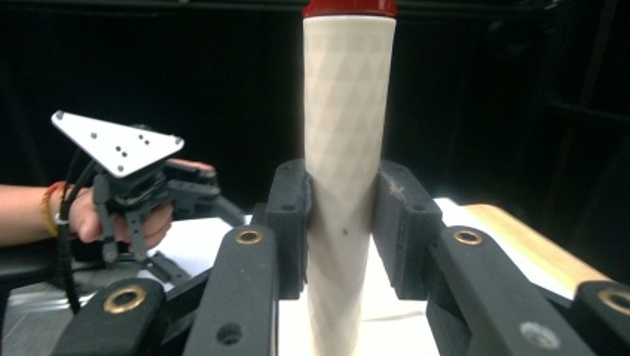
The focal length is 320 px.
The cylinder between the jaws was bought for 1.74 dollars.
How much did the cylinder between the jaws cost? It cost 1.74 dollars.
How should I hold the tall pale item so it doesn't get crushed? Grip it gently and evenly.
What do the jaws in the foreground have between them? They are holding a tall, off-white cylinder with a red top.
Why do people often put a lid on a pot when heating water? A lid keeps heat in, so the water boils sooner.
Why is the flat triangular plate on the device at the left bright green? The triangular plate isn't green; it is white.
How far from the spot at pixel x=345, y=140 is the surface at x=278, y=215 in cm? 3 cm
